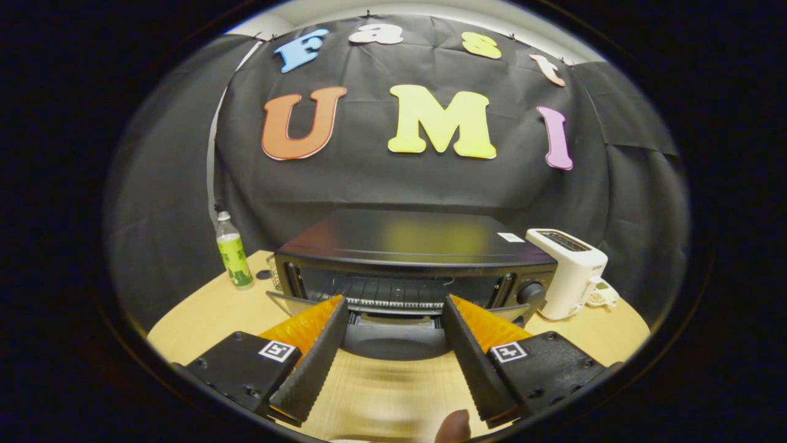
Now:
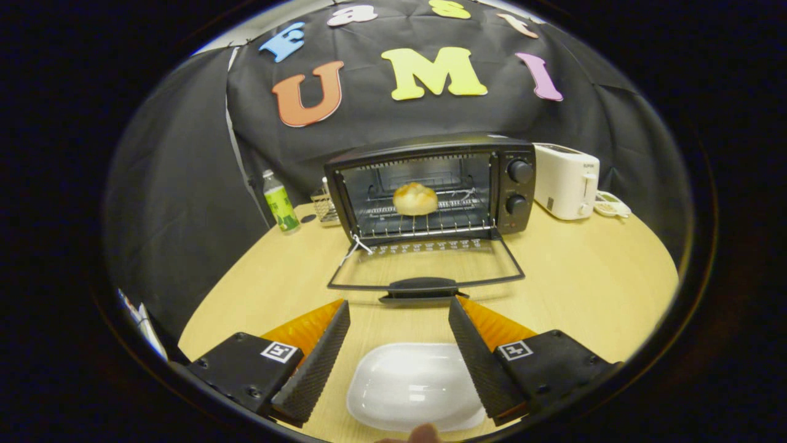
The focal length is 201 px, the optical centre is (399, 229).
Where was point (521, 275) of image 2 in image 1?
hidden
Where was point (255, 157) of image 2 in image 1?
[227, 181]
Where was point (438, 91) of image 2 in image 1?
[441, 147]
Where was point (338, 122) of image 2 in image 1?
[321, 165]
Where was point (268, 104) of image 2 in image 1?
[255, 122]
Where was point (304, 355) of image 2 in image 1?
on the gripper
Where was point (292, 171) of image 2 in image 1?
[259, 211]
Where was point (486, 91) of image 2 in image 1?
[494, 154]
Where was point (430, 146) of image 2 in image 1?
[427, 261]
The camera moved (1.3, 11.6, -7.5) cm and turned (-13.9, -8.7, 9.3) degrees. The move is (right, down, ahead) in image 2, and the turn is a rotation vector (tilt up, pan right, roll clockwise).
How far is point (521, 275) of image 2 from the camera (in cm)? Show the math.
Same point in image 1: hidden, so can't triangulate
Estimated depth: about 23.4 cm
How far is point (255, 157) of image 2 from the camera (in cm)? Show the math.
Same point in image 1: (227, 181)
Lens distortion: too large to triangulate
Estimated depth: about 65.8 cm
